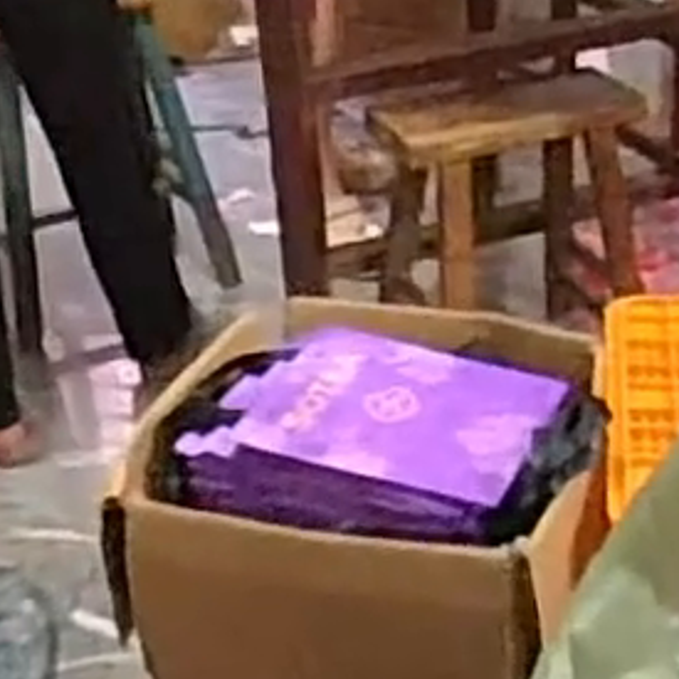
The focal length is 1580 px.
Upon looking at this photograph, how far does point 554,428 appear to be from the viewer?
1.424 m

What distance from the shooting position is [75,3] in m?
2.205

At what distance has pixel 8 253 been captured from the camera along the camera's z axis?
248.8cm

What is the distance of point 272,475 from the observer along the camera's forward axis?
1.479 m

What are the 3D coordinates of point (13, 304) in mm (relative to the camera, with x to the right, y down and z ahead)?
(-493, -51, 2479)

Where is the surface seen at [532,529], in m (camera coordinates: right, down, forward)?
(0.170, 0.168, 1.387)

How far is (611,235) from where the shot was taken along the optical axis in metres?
2.118

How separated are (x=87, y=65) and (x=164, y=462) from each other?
852 millimetres

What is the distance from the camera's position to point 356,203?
2.774 meters

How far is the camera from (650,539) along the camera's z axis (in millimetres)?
1065

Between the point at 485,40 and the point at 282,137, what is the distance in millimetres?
631

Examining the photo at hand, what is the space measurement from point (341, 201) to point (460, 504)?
4.696 ft

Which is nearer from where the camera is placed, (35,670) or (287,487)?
(287,487)

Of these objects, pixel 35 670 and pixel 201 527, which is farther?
pixel 35 670

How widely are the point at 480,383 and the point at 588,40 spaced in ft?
3.783

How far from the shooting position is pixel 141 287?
7.814 feet

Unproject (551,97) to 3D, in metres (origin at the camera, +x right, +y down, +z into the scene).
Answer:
(0.330, -0.376, 2.460)

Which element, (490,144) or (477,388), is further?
(490,144)

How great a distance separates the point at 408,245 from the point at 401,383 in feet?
2.089

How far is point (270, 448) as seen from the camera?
4.853 feet

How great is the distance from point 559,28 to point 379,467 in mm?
1303
